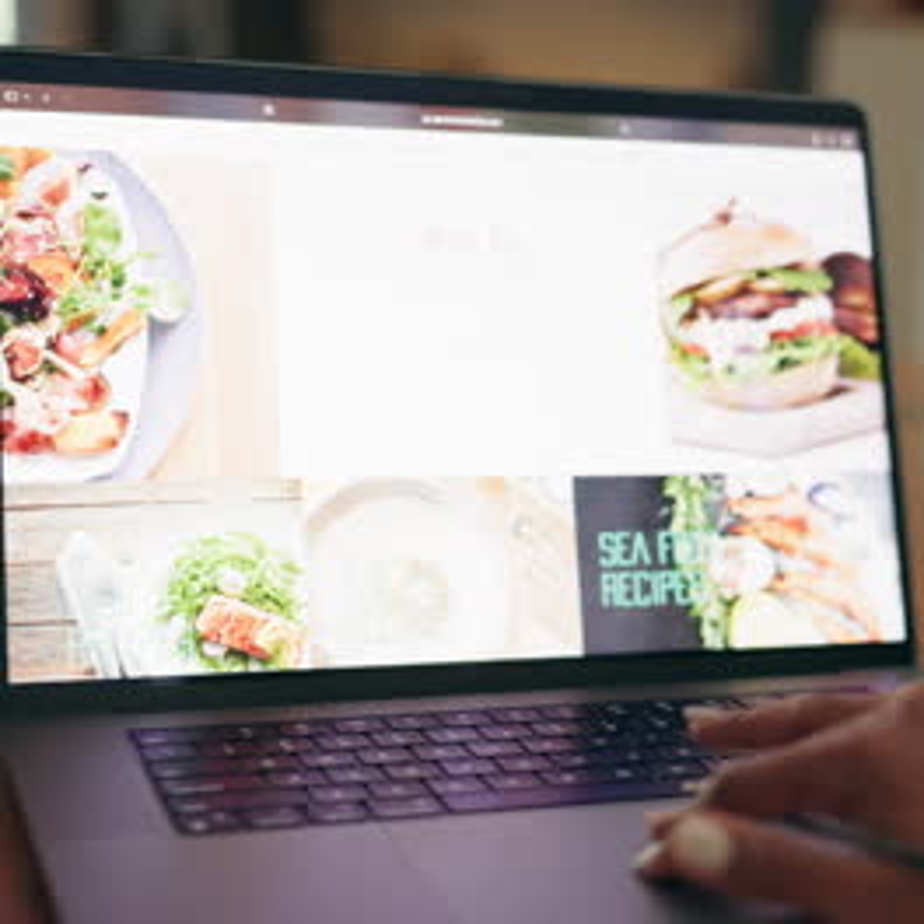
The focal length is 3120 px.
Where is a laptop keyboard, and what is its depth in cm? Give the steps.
Location: (418, 761)
Opposite edges: (152, 775), (712, 754)
Span in pixels = √((712 - 152)² + (775 - 754)²) = 560 px
Actual span ≈ 19.0 cm
Distance = focal length · actual span / span in pixels = 3120 · 19.0 / 560 = 105.9 cm
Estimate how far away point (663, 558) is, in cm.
117.8
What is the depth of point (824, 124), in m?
1.251
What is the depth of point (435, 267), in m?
1.174
